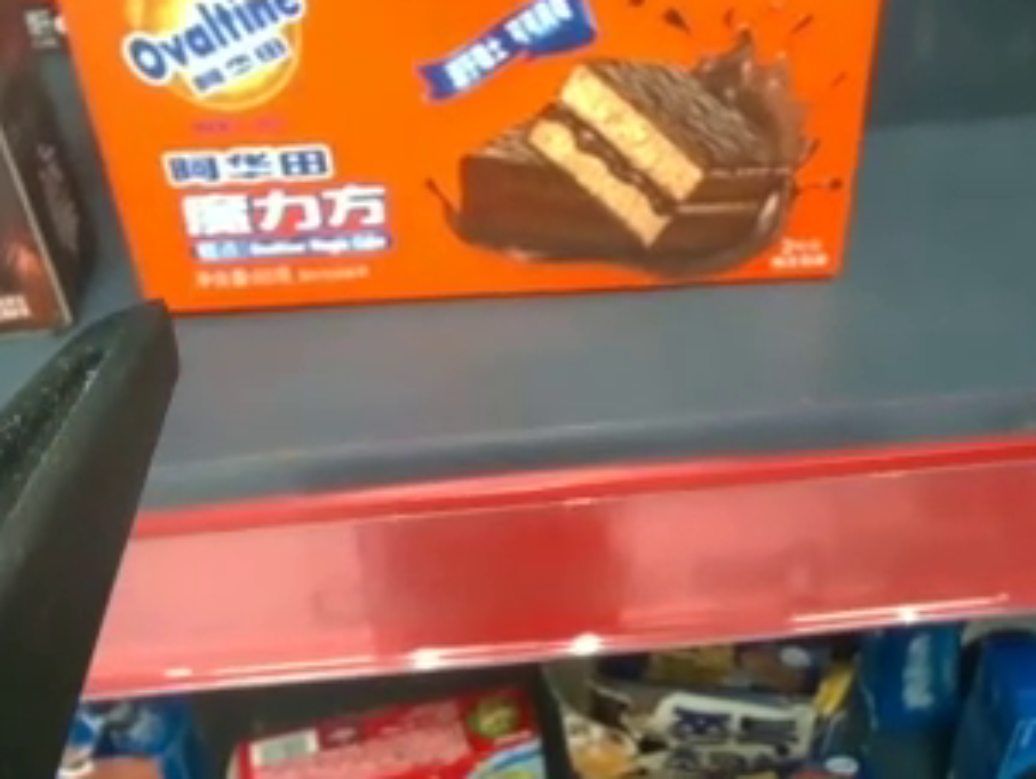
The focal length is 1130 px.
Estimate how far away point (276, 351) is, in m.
0.272
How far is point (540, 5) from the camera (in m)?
0.239
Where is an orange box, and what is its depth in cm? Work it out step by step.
Location: (471, 56)
Opposite edges: (82, 85), (874, 40)
Size in the image = √((874 − 82)² + (85 − 40)²) = 793 px
True size ≈ 17.4 cm
Depth = focal length × true size ÷ size in the image = 1130 × 17.4 ÷ 793 = 24.8 cm
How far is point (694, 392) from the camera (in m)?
0.254
